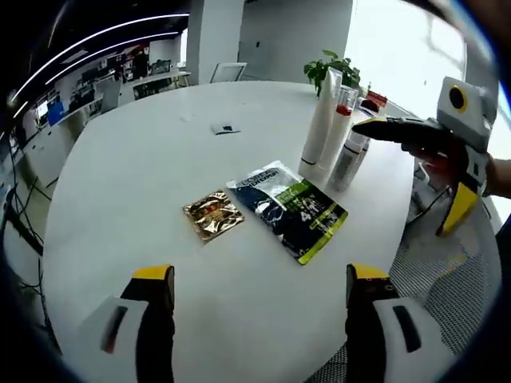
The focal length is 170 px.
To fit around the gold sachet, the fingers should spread 0.059 m.
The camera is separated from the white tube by 0.204 m.
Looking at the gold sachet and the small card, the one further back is the small card.
